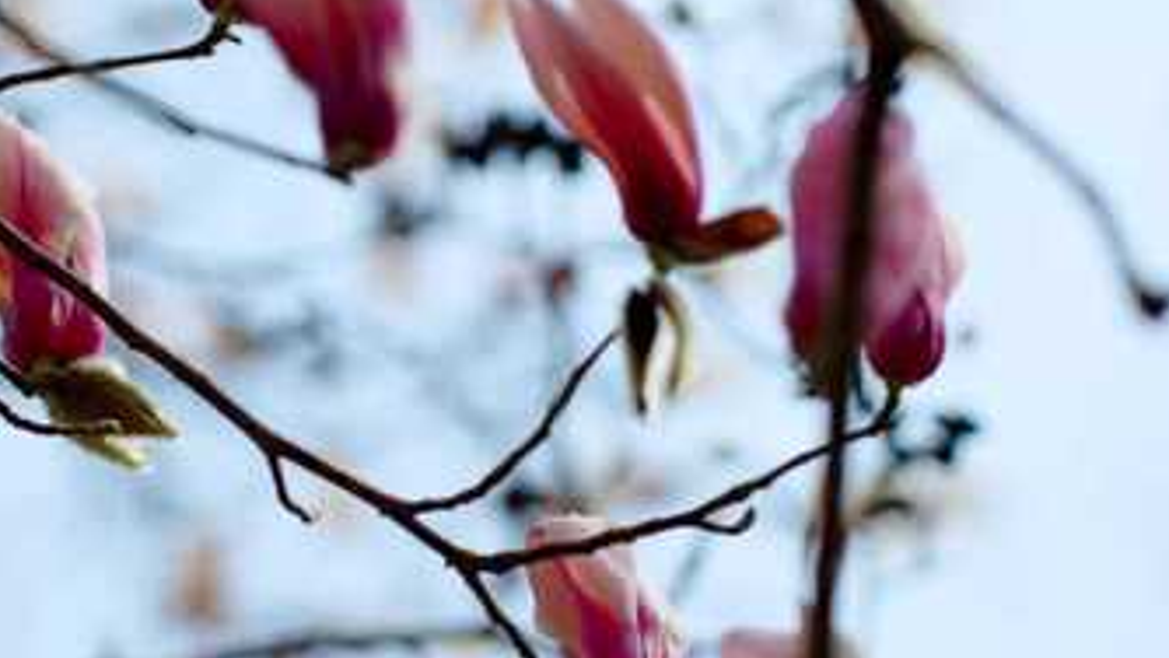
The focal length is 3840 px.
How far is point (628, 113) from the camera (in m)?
0.80
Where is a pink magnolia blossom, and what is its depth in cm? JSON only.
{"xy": [894, 250], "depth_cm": 76.2}
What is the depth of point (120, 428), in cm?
84.2
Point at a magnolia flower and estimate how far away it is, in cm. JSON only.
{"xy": [40, 299], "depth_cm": 85.2}
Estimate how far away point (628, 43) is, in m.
0.80
